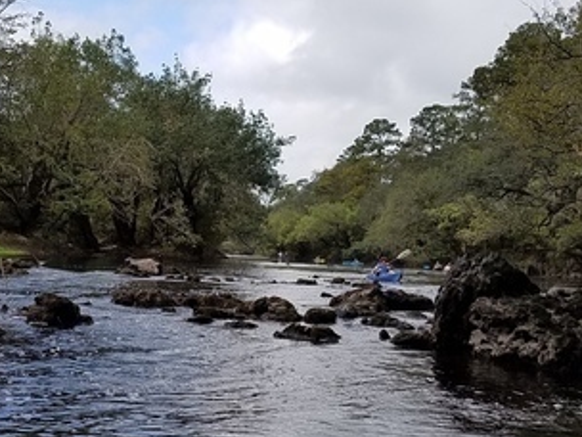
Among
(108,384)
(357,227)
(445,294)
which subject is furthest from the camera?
(357,227)

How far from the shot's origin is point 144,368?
11603mm

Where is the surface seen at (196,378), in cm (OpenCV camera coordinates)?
(-125, 211, 1116)

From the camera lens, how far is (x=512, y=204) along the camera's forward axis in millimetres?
35959

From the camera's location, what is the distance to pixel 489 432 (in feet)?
29.6

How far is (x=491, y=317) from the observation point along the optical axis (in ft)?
48.4

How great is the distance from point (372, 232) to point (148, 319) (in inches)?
1727

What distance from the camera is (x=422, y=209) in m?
51.6

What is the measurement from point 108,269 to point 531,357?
21.9m

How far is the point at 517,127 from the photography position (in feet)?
108

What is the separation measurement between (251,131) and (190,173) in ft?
16.6

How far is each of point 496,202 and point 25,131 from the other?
24.9m

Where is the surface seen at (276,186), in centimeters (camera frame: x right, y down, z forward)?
(-96, -203, 5501)

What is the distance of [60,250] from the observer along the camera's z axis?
4589 cm

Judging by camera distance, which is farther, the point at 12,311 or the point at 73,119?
the point at 73,119

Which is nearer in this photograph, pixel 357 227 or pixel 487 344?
pixel 487 344

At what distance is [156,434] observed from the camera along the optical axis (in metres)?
8.18

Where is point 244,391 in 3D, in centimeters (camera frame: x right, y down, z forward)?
(-58, 214, 1050)

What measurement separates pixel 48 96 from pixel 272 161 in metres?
14.8

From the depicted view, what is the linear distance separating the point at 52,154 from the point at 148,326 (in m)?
31.9

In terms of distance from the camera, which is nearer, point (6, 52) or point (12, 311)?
point (12, 311)

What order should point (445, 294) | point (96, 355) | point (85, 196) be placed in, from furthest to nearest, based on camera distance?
point (85, 196), point (445, 294), point (96, 355)

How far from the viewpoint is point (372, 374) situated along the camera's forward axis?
12113 millimetres
